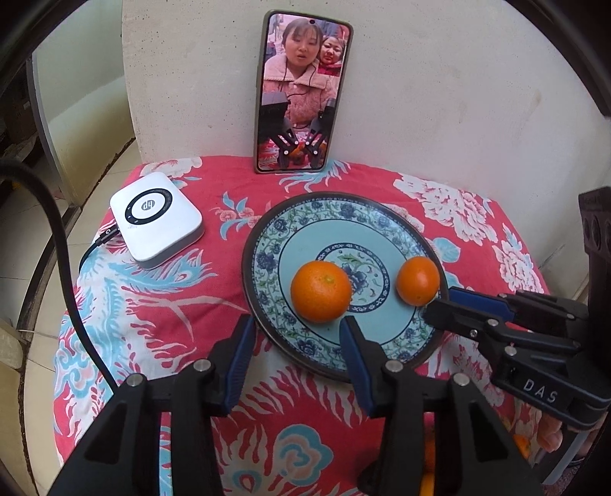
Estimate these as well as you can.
Pulled directly away from the camera, would the bigger orange at (321, 288) lead the way ahead of the phone?
a. yes b. no
b.

If the picture loses rows of pixels from its top, does the phone outlast the bigger orange at (321, 288)?
a. yes b. no
b.

